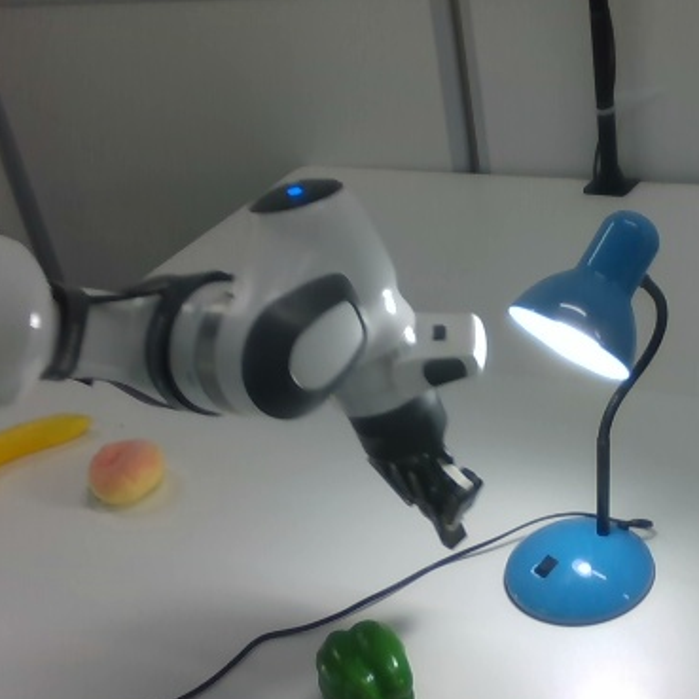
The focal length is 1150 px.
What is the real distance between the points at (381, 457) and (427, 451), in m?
0.037
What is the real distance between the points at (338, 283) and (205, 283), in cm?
9.7
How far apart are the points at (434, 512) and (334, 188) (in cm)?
30.5
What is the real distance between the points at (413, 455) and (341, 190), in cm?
22.2
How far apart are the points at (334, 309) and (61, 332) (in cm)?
17.7
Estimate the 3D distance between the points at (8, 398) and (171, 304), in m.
0.207
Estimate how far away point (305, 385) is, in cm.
77.0
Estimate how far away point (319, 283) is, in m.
0.782
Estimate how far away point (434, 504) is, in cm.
96.6
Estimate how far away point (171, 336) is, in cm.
78.7
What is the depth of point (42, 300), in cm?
60.7
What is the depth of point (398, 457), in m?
0.911
